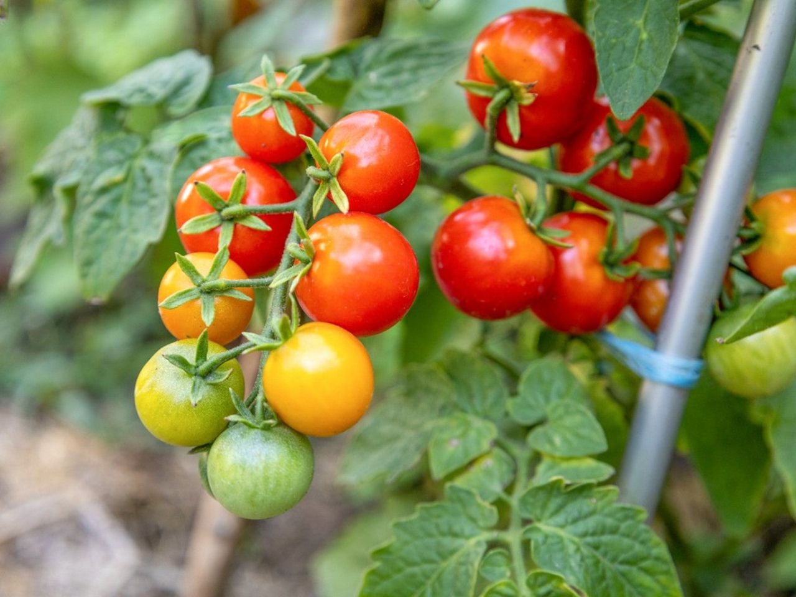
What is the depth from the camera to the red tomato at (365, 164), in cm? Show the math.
Edges: (350, 113), (394, 208)
Real span parallel to the image plane ≈ 2.3 cm
Apparent span = √((394 - 350)² + (208 - 113)²) = 105 px
Focal length ≈ 1490 px
Distance from the camera = focal length · real span / apparent span = 1490 · 2.3 / 105 = 32.6 cm
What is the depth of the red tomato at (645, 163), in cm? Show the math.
Edges: (558, 151), (689, 151)
Real span parallel to the image plane ≈ 3.4 cm
Apparent span = 689 - 558 = 131 px
Distance from the camera = focal length · real span / apparent span = 1490 · 3.4 / 131 = 38.7 cm
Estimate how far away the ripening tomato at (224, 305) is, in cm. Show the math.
Edges: (157, 299), (254, 299)
Real span parallel to the image plane ≈ 2.1 cm
Apparent span = 254 - 157 = 97 px
Distance from the camera = focal length · real span / apparent span = 1490 · 2.1 / 97 = 32.3 cm
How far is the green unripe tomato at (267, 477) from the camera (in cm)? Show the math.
Edges: (206, 470), (314, 470)
Real span parallel to the image plane ≈ 2.2 cm
Apparent span = 314 - 206 = 108 px
Distance from the camera = focal length · real span / apparent span = 1490 · 2.2 / 108 = 30.4 cm
